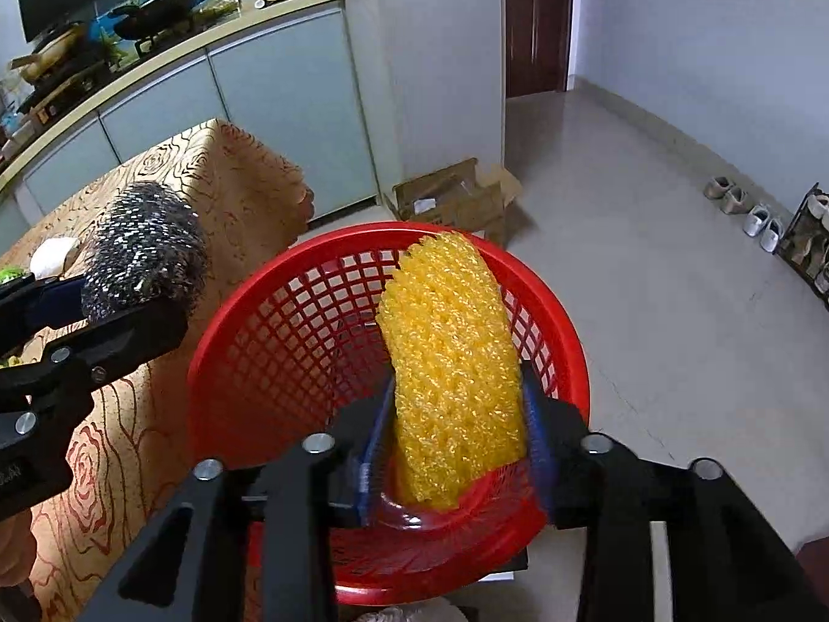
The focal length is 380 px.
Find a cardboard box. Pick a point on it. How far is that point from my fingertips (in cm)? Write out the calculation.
Where the fingertips would meet: at (461, 385), depth ≈ 12.9 cm
Cardboard box: at (463, 195), depth ≈ 95.5 cm
Ahead = object depth - fingertip depth = 95.5 - 12.9 = 82.6 cm
Right of the fingertips ≈ 1.1 cm
Down from the fingertips ≈ -25.9 cm
Straight-line distance = √(ahead² + right² + down²) = √(82.6² + 1.1² + (-25.9)²) = 86.6 cm
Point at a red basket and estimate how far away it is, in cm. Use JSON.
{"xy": [293, 348], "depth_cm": 23.8}
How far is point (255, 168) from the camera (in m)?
0.484
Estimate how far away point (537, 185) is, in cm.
135.8
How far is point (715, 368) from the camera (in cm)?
82.7
